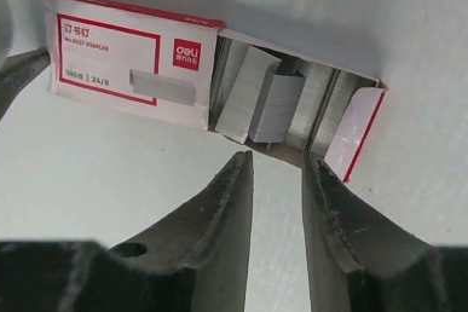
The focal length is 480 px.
The sideways correction needed to align the end effector with the small red-and-white cardboard box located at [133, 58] is 5 cm to the left.
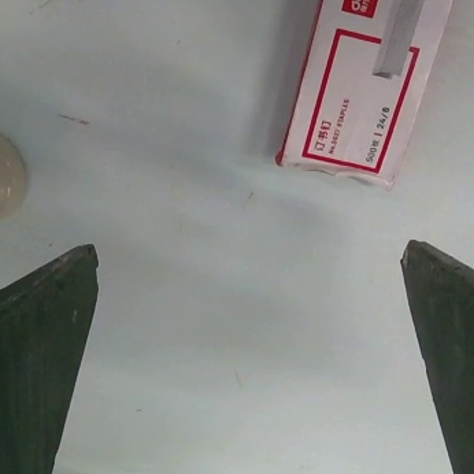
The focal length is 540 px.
The sideways correction needed to align the end effector with the box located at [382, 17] is 4 cm to the right.
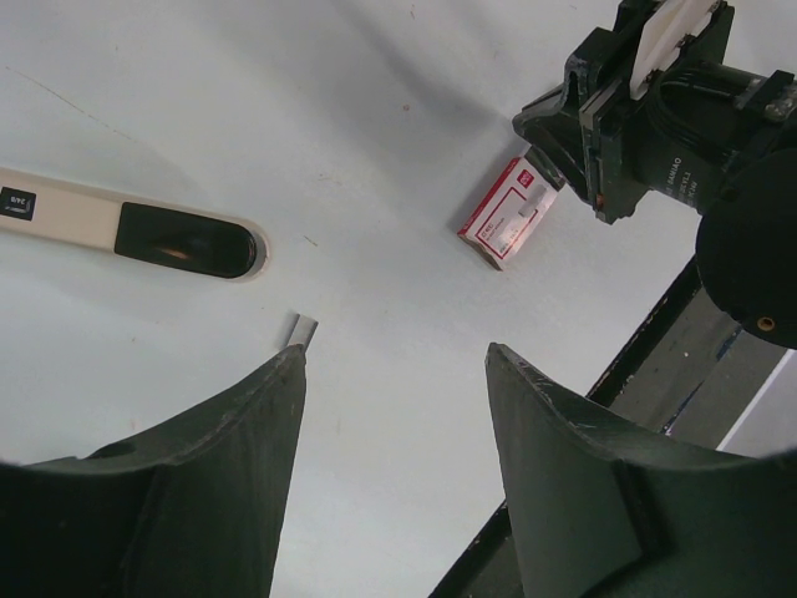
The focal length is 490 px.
The sideways correction needed to align the end effector with the box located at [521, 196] is 8 cm to the right.
